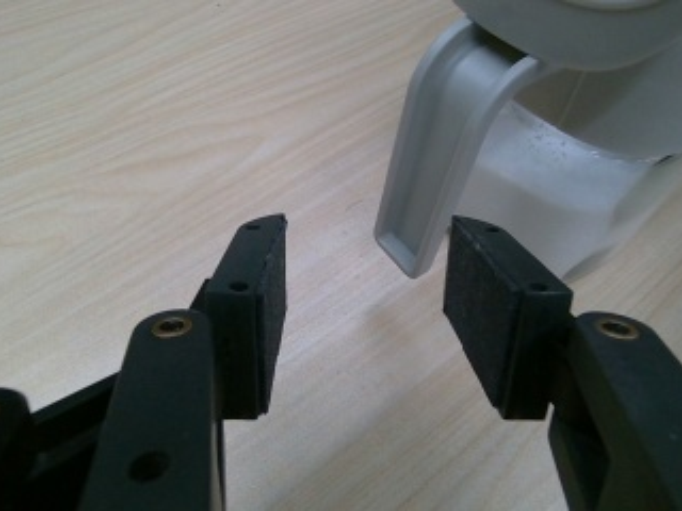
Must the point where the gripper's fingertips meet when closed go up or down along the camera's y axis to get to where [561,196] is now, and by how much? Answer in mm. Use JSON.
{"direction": "up", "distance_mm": 25}

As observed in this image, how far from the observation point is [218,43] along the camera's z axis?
0.264 metres

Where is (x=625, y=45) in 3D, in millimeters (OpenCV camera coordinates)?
(49, -36, 79)

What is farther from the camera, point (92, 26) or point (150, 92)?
point (92, 26)

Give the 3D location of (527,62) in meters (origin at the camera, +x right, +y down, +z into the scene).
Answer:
(0.039, -0.040, 0.096)

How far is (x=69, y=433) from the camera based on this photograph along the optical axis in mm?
67

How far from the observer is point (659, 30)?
0.243ft

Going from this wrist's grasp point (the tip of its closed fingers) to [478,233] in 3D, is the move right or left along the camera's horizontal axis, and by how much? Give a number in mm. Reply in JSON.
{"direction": "right", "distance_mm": 21}

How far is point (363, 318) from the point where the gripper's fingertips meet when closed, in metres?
0.053

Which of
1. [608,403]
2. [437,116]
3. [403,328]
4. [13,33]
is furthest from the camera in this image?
[13,33]

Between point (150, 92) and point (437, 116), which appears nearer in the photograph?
point (437, 116)

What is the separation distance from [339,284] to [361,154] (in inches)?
2.80

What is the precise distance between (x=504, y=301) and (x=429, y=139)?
0.173 feet

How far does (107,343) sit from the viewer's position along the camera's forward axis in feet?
0.510

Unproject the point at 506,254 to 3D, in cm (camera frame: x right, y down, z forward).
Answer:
(3.2, 0.0, 9.1)

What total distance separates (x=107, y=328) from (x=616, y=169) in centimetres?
16.6

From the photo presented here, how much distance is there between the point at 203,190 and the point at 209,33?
128 mm

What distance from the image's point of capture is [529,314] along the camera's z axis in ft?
0.257

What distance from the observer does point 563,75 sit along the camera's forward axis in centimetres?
10.7

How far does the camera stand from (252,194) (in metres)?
0.197

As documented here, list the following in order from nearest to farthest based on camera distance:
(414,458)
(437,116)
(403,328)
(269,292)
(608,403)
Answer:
1. (608,403)
2. (269,292)
3. (437,116)
4. (414,458)
5. (403,328)

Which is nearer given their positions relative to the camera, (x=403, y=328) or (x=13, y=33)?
(x=403, y=328)

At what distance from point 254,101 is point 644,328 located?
205 millimetres

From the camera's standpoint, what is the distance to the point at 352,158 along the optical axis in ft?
0.694

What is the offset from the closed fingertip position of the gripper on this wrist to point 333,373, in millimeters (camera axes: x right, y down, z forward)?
(-11, 31, 39)

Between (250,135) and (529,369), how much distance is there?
0.174 meters

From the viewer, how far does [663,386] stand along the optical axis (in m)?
0.062
